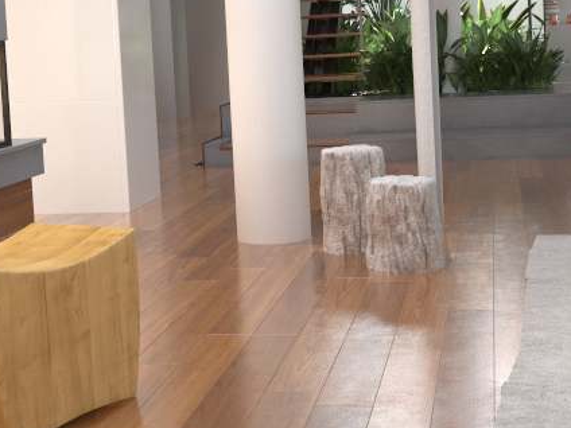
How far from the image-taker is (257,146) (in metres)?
5.09

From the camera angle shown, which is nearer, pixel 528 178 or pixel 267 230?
pixel 267 230

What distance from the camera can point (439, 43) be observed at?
8943mm

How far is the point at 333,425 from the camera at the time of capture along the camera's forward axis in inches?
110

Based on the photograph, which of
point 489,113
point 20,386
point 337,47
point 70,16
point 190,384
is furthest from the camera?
point 337,47

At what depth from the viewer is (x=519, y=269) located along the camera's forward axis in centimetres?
439

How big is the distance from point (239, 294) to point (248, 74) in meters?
1.21

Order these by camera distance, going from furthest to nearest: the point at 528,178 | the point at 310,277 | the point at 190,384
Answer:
the point at 528,178
the point at 310,277
the point at 190,384

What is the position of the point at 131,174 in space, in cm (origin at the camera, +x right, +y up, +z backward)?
(-82, 21, -631)

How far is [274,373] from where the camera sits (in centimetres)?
324

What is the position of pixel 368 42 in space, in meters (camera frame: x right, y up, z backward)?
(0.79, 1.64, -11.32)

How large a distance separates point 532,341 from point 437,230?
3.63 feet

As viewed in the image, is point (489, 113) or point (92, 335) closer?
point (92, 335)

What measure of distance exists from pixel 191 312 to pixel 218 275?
0.59m

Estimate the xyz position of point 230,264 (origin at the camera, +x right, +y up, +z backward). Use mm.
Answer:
(-216, -198, -4753)

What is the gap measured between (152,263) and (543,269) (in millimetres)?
1550

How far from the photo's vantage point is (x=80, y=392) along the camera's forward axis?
289 centimetres

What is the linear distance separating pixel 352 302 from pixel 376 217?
0.53m

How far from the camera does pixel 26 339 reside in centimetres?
271

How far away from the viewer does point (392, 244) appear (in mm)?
4426

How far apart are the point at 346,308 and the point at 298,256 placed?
94cm

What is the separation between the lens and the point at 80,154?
6274mm

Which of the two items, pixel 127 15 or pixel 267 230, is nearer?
pixel 267 230
